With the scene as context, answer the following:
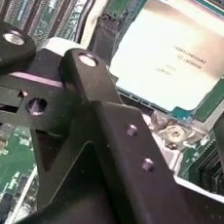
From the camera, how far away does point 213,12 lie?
0.138 m

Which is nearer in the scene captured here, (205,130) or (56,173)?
(56,173)

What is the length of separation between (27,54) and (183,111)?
0.087 metres

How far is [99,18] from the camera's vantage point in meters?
0.154

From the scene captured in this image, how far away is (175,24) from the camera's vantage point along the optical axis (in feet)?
0.472

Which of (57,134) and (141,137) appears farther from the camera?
(57,134)

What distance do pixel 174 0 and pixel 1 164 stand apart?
5.17 inches

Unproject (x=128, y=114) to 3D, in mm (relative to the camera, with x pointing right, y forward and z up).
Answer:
(4, 92, -1)

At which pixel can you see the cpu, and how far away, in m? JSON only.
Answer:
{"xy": [181, 53], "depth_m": 0.151}

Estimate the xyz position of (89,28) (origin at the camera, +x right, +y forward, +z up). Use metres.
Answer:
(-0.009, 0.157, 0.034)

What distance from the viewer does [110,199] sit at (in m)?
0.075

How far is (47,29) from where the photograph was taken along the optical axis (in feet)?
0.521

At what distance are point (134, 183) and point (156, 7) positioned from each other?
0.286 feet

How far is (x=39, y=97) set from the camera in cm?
10.9

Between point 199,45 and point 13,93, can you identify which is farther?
point 199,45

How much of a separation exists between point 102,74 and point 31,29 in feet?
0.201

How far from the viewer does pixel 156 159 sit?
0.082 metres

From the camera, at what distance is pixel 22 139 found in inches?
7.96
